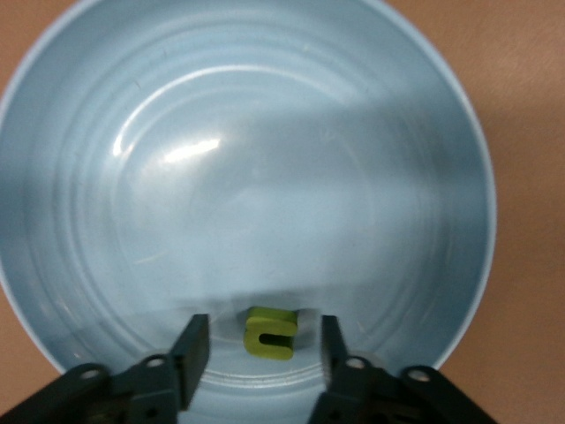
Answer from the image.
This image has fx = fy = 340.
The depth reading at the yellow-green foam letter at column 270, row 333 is 15.8cm.
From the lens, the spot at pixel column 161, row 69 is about 13.7cm away.
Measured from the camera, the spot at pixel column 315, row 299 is 16.0cm away.
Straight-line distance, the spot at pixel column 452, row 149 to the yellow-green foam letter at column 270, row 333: 11.0cm.
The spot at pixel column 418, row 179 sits 14.1cm from the camera.
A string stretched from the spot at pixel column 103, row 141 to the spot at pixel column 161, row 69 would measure 4.0cm.
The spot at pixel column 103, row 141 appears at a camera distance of 14.6cm.
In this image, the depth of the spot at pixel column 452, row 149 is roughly 12.9cm.
